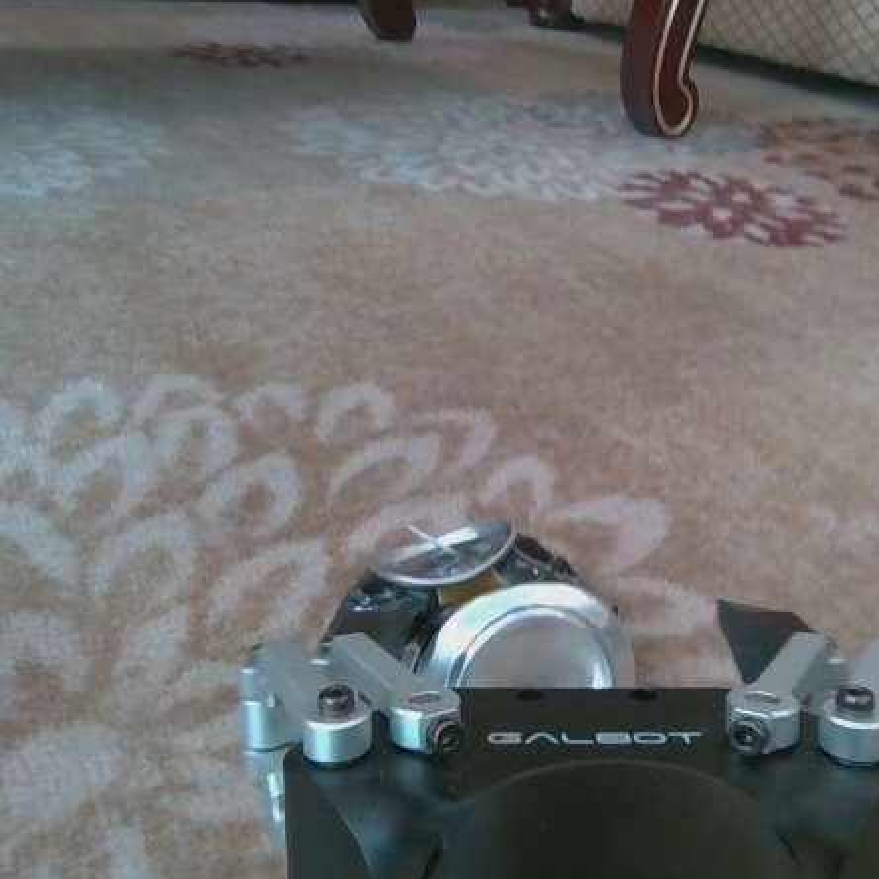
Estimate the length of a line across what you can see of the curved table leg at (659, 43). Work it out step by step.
Real span ≈ 7.7 cm
Edge pixels: (627, 38), (691, 49)
Span in the image = √((691 − 627)² + (49 − 38)²) = 65 px
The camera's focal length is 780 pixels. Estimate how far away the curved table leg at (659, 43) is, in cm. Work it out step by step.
Distance from the camera = focal length × real span / span in the image = 780 × 7.7 / 65 = 92.4 cm
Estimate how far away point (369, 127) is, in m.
0.838
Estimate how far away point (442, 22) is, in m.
1.651
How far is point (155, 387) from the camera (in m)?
0.378
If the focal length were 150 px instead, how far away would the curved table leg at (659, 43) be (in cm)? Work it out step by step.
Distance from the camera = focal length × real span / span in the image = 150 × 7.7 / 65 = 17.8 cm
